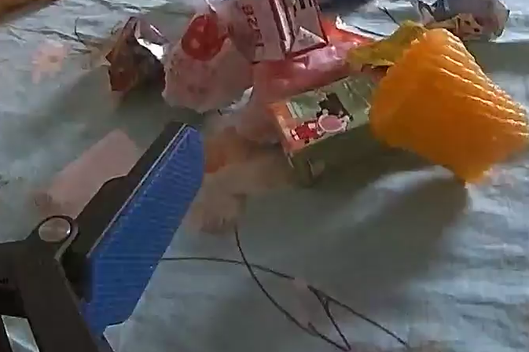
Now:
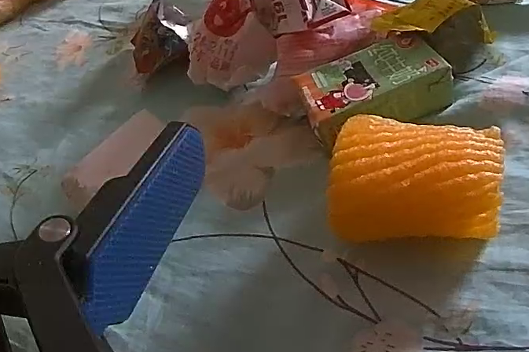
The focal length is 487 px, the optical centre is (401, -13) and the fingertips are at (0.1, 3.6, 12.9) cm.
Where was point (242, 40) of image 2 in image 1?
[219, 65]
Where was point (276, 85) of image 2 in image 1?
[251, 111]
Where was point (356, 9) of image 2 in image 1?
[333, 41]
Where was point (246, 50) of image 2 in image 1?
[222, 75]
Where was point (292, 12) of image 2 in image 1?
[270, 41]
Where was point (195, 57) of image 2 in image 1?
[171, 79]
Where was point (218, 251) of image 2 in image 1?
[192, 275]
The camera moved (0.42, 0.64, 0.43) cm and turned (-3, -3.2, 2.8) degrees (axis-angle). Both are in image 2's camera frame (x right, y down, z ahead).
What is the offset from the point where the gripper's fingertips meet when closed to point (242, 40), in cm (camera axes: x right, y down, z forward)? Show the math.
In image 1: (219, 65)
Lens distortion: too large to triangulate
Estimated depth ≈ 30.9 cm
Right of the camera ≈ -10.5 cm
Down from the camera ≈ 3.5 cm
Offset = (right, down, depth) - fingertips = (-10.5, 3.5, 30.9) - (0.1, 3.6, 12.9) = (-10.6, -0.1, 18.0) cm
Would the fingertips close on that exact spot? no
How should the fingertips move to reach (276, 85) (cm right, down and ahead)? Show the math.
In image 1: (251, 111)
Lens distortion: too large to triangulate
Estimated depth ≈ 29.1 cm
Right of the camera ≈ -7.8 cm
Down from the camera ≈ 6.1 cm
Offset = (right, down, depth) - fingertips = (-7.8, 6.1, 29.1) - (0.1, 3.6, 12.9) = (-7.9, 2.5, 16.2) cm
Would the fingertips close on that exact spot? no
